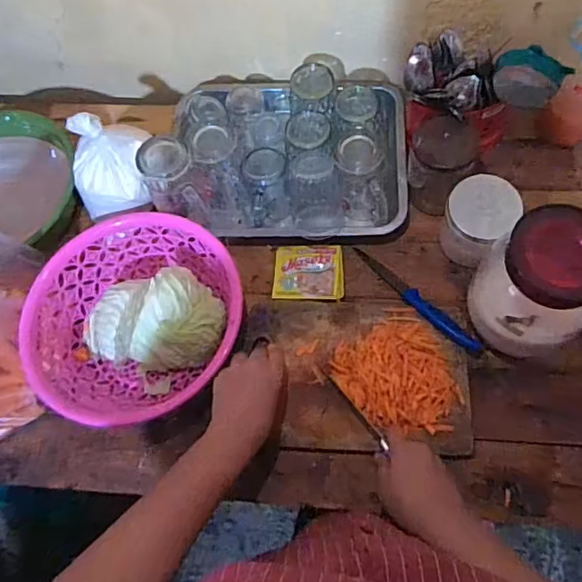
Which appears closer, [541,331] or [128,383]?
[541,331]

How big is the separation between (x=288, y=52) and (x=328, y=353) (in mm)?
449

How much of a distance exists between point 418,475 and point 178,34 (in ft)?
2.202

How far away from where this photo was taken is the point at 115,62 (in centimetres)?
85.3

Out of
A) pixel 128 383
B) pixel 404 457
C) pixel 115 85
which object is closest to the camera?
pixel 404 457

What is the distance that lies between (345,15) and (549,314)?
461mm

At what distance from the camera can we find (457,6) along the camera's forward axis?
651 millimetres

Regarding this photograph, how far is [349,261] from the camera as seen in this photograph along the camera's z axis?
0.744 m

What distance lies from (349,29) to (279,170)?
0.220 metres

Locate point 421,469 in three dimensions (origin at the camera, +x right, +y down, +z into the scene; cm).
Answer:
(13.5, 18.0, 56.5)

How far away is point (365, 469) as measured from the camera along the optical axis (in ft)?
2.216

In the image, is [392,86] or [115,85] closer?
[392,86]

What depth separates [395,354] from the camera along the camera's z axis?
0.654 meters

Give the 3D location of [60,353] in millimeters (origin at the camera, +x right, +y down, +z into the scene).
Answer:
(-294, 77, 725)

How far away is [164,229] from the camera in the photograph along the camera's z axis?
73.0cm

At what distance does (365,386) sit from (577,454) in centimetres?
25.7

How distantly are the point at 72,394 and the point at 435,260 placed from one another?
1.607 feet

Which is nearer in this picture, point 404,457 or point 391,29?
point 404,457

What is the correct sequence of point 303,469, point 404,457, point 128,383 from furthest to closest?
point 128,383
point 303,469
point 404,457

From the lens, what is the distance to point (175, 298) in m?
0.663

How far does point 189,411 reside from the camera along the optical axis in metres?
0.733

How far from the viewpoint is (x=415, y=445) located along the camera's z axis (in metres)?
0.581

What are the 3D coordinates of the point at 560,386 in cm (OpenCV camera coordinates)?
(33.0, 11.5, 65.4)
